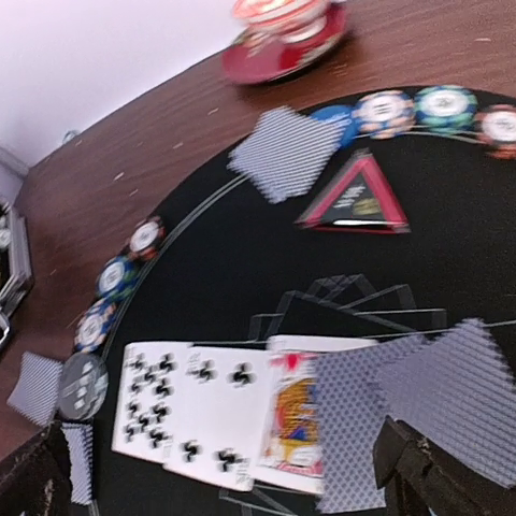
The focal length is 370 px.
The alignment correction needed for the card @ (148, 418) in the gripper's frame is 2.0 inches left and 4.3 inches down.
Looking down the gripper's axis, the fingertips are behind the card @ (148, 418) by 4.1 inches.
